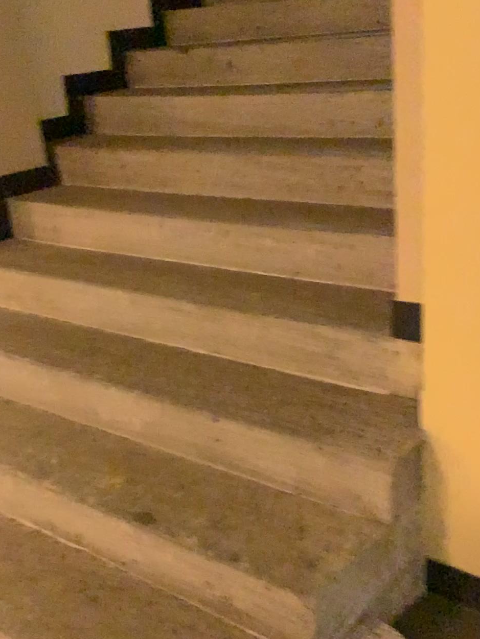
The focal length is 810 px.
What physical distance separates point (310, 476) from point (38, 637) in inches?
28.0

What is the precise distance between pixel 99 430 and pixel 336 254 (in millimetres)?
850

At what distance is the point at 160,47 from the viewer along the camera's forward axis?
3.83m

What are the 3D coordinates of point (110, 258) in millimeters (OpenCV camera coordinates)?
(-455, -215, 2859)

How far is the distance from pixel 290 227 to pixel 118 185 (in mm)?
870

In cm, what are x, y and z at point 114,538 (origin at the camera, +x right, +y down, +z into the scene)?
(-30, 53, 194)

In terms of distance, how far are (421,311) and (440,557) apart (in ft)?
1.93

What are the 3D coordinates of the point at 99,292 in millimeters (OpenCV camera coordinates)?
(-457, -87, 2637)

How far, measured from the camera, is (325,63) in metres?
3.17

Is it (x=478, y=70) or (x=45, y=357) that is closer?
(x=478, y=70)

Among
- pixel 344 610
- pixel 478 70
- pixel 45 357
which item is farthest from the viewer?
pixel 45 357

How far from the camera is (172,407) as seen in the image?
2141 mm

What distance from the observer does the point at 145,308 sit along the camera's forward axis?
2.51 m

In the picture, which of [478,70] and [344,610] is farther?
[344,610]

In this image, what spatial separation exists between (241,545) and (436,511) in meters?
0.48

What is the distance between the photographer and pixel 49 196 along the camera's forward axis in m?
3.30

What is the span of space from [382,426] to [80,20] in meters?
2.54

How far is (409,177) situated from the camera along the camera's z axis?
1.78 meters

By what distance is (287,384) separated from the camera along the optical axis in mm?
2151

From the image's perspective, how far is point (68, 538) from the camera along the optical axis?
2084 mm

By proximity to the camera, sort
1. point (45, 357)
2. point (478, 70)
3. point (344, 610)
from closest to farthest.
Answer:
point (478, 70)
point (344, 610)
point (45, 357)

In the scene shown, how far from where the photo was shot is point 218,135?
3167 mm
